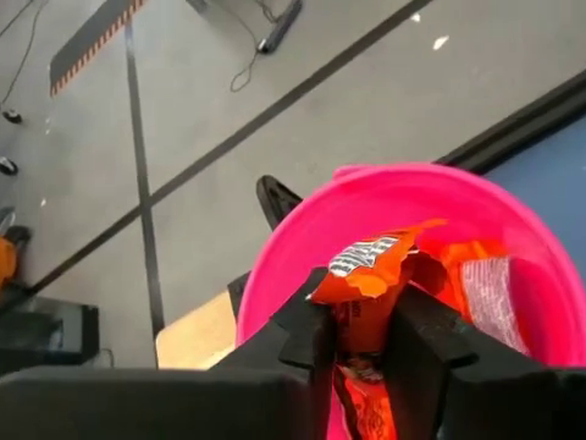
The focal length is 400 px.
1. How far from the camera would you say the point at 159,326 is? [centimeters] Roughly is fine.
159 centimeters
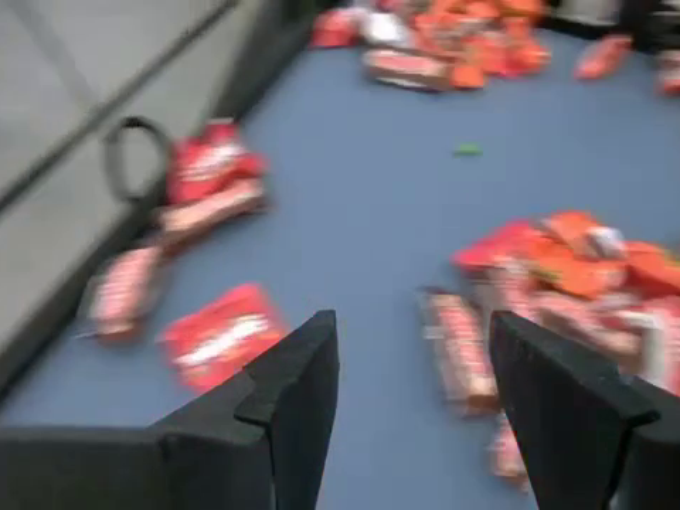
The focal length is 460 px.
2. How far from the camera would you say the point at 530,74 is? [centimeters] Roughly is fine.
52 centimeters
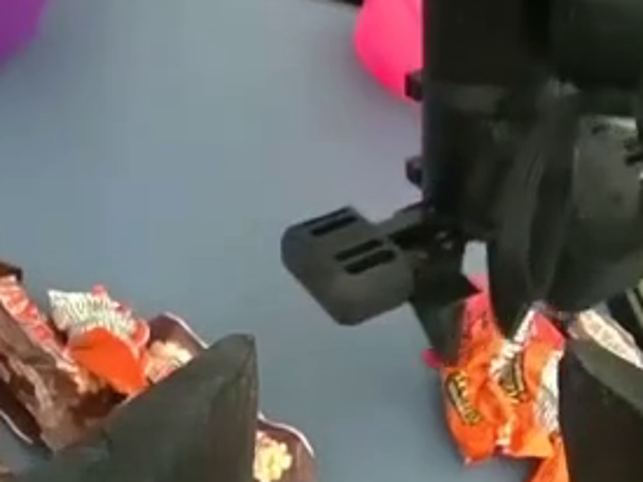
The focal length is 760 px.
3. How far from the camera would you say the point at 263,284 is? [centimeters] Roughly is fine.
39 centimeters
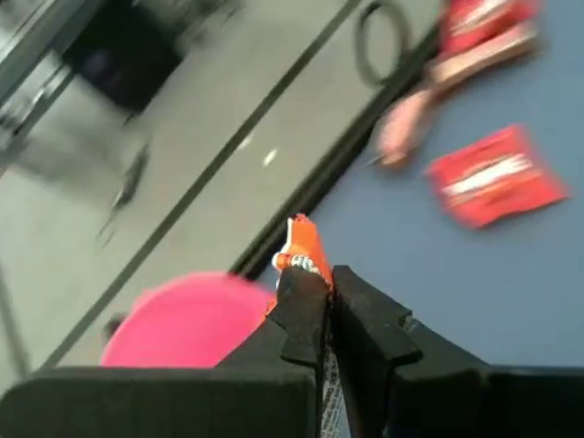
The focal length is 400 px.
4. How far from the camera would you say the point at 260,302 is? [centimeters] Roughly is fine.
24 centimeters
